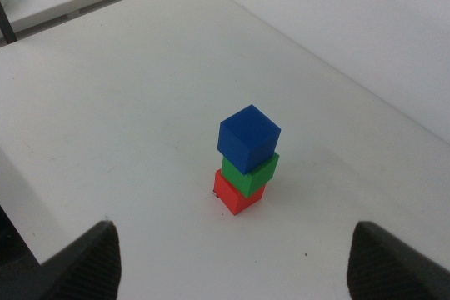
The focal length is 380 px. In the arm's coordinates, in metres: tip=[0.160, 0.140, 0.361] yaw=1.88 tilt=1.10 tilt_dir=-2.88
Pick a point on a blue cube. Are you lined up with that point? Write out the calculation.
Blue cube: pixel (250, 132)
Going straight down, the gripper lands: below the picture
Offset right in the picture: about 0.052 m
Offset up in the picture: about 0.249 m
Picture right, in the arm's axes = (cos(yaw), sin(yaw)) = (cos(1.88), sin(1.88)) = (-0.304, 0.953)
Picture up, in the arm's axes = (-sin(yaw), cos(yaw)) = (-0.953, -0.304)
Move = offset right * picture right + offset up * picture up = 0.052 * (-0.304, 0.953) + 0.249 * (-0.953, -0.304) = (-0.253, -0.026) m
New position = tip + move = (0.160, 0.140) + (-0.253, -0.026) = (-0.093, 0.114) m
Distance to move = sqrt((-0.253)^2 + (-0.026)^2) = 0.254 m
Lined up (within 0.02 m)? 0.254 >= 0.02, so no
